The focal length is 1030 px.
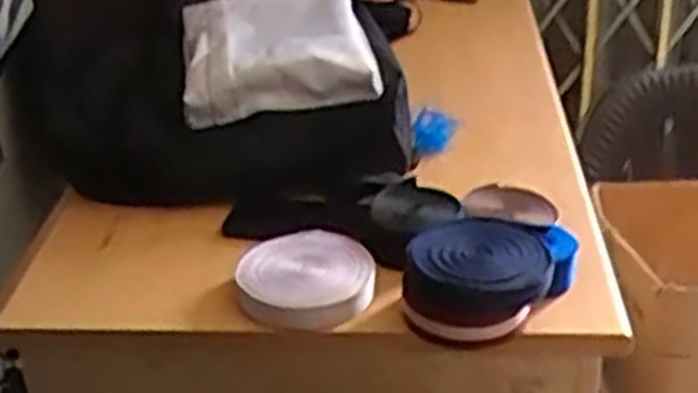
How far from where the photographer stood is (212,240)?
1.05 meters

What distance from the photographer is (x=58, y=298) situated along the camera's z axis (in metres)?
1.00

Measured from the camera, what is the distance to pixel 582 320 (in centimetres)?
91.5

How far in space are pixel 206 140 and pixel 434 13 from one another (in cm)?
67.8

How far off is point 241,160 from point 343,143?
4.47 inches

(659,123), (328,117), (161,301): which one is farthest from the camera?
(659,123)

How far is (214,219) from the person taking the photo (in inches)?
42.50

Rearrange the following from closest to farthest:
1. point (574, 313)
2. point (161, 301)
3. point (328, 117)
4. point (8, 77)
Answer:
point (574, 313)
point (161, 301)
point (328, 117)
point (8, 77)

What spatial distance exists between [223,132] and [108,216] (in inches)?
5.93

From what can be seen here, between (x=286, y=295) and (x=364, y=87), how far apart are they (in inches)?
12.45

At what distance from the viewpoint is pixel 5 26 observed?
1.28 m

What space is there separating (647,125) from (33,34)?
3.013 ft

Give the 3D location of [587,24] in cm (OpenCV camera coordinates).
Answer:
(50.0, -36.1, 216.1)

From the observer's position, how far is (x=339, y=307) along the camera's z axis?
920mm

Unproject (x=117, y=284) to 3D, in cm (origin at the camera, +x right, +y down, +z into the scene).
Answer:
(-23.1, 8.8, 101.9)

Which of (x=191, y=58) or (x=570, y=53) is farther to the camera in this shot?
(x=570, y=53)

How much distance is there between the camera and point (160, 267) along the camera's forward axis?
3.396 feet

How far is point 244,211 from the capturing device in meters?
1.08

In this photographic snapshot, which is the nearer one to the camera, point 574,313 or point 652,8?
point 574,313

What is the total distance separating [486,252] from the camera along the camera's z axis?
0.89 metres

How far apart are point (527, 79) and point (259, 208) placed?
0.81 meters

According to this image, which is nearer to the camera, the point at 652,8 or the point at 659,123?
the point at 659,123

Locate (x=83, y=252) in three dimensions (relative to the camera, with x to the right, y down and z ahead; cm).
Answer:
(-27.0, 5.6, 103.6)
